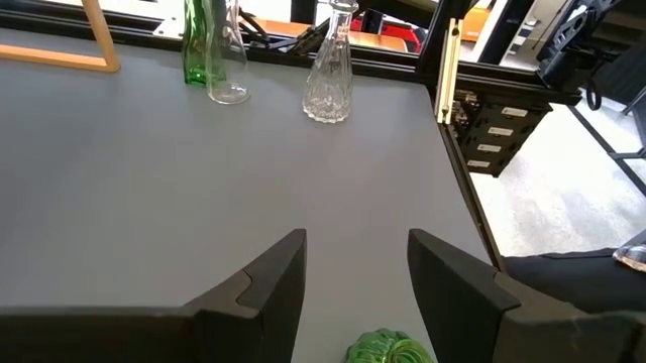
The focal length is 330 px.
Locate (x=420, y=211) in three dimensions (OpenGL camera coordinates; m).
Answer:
(0.105, -0.029, -0.362)

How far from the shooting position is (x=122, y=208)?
0.31 m

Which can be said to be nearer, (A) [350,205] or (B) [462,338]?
(B) [462,338]

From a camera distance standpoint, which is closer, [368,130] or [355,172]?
[355,172]

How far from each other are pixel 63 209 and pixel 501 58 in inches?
82.07

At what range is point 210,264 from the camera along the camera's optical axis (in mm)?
286

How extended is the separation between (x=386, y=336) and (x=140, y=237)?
0.746 ft

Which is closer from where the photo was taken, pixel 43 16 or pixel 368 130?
pixel 368 130

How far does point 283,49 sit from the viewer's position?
1.721 feet

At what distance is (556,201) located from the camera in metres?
1.65

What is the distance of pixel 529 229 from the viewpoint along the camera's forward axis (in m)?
1.49

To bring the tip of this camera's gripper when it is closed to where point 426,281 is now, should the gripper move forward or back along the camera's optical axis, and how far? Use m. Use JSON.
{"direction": "back", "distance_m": 0.020}

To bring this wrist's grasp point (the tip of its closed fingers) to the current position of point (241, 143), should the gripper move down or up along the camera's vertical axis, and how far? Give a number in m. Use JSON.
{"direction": "up", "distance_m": 0.069}

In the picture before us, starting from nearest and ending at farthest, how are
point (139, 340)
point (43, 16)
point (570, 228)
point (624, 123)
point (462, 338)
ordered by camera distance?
point (139, 340), point (462, 338), point (43, 16), point (570, 228), point (624, 123)

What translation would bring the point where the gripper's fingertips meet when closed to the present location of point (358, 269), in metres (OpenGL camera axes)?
(0.020, -0.060, -0.193)

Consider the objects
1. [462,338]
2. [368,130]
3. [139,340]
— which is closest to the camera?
[139,340]

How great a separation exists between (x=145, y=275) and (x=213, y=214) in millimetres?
80

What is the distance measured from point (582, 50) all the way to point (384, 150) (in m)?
0.38

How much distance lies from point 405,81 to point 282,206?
34.3cm

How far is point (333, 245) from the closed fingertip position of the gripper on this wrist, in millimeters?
211

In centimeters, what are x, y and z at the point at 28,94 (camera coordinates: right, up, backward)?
(-37.0, 11.3, -40.3)

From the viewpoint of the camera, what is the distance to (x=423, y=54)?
0.53 metres

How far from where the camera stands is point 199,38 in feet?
1.42

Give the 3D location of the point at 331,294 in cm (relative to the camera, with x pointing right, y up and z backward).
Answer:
(0.5, -9.5, -28.2)

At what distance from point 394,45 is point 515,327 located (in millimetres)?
689

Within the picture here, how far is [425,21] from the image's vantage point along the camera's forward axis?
27.54 inches

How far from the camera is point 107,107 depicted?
1.331 ft
